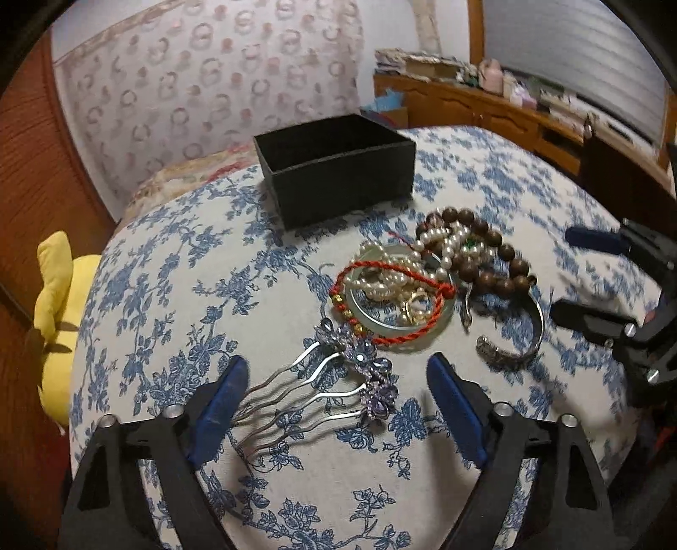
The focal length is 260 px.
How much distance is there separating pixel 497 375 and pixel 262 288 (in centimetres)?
16.5

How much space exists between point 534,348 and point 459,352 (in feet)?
0.162

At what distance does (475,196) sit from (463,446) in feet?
0.798

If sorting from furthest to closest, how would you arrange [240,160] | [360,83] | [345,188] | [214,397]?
[360,83] → [240,160] → [345,188] → [214,397]

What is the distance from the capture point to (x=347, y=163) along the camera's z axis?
0.615 ft

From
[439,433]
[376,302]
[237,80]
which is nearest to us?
[439,433]

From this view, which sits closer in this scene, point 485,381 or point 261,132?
point 485,381

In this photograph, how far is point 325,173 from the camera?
187 millimetres

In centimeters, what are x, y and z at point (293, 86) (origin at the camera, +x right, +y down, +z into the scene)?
(-34.3, -154.8, 154.9)

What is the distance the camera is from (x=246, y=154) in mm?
1102

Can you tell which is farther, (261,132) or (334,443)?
(261,132)

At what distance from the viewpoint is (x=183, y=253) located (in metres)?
0.219

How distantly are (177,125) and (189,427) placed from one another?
2.137 m

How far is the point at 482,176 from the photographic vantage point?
0.854 ft

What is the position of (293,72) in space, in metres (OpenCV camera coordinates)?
(-0.341, -1.639, 1.454)

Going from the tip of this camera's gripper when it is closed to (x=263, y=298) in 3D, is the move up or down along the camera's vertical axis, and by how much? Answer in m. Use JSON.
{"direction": "up", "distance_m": 0.027}

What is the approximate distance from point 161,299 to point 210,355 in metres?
0.083

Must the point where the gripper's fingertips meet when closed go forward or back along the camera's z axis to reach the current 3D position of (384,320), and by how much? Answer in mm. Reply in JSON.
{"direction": "forward", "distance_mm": 25}

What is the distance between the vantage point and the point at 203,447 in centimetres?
6.1

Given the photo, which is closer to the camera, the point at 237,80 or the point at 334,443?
the point at 334,443

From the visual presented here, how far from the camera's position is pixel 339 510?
0.299 ft

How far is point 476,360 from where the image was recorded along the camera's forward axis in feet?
0.435

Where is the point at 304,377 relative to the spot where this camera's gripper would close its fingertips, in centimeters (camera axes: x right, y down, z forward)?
(-1.8, 1.5, 0.8)

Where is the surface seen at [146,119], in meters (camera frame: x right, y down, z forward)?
(-1.403, -1.225, 1.203)

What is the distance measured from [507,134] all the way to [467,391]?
150.5 cm

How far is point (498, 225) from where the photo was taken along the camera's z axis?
203mm

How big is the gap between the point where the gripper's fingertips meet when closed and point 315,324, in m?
0.033
